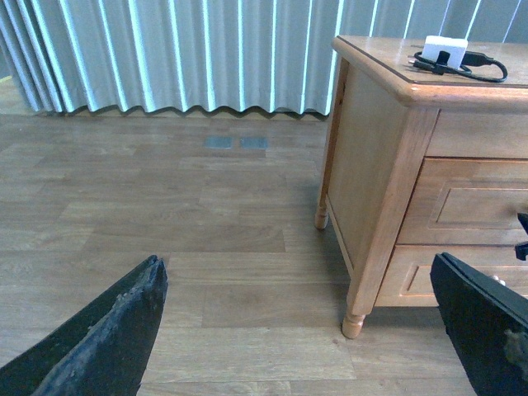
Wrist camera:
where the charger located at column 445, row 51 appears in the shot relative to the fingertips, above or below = above
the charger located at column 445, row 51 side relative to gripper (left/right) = right
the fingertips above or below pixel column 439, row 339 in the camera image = above
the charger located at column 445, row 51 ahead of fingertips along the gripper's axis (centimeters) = 35.1
